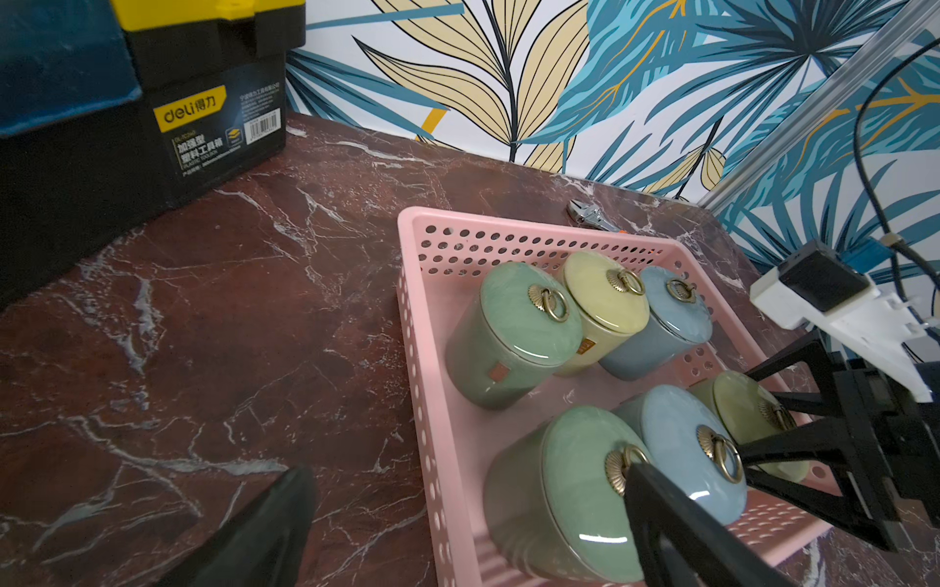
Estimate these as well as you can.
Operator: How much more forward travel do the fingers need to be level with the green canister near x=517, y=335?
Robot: 11.3 centimetres.
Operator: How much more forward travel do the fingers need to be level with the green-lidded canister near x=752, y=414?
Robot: 11.7 centimetres.
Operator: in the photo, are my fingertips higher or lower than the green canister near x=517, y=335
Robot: Lower.
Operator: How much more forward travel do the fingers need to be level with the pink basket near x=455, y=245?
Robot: 21.0 centimetres.
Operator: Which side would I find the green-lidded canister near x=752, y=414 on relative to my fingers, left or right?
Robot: Right.
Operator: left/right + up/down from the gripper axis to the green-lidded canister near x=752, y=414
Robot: Right 21.1 centimetres, down 9.9 centimetres.
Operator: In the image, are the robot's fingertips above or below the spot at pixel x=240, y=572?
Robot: Above.
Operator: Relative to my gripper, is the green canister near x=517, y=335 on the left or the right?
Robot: Right.
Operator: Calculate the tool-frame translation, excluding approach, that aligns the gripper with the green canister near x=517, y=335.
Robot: Right 3.0 centimetres, down 2.9 centimetres.
